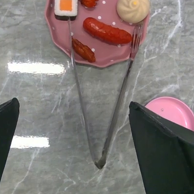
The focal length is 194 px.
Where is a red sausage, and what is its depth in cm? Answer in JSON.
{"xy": [107, 31], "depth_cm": 34.2}
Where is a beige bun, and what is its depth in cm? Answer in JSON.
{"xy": [133, 6], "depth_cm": 33.6}
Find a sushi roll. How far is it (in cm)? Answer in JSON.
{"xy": [66, 6], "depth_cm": 33.6}
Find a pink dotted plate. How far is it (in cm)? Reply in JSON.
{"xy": [58, 27], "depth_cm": 35.5}
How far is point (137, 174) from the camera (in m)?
0.38
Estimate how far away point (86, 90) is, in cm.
37.0
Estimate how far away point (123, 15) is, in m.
0.35
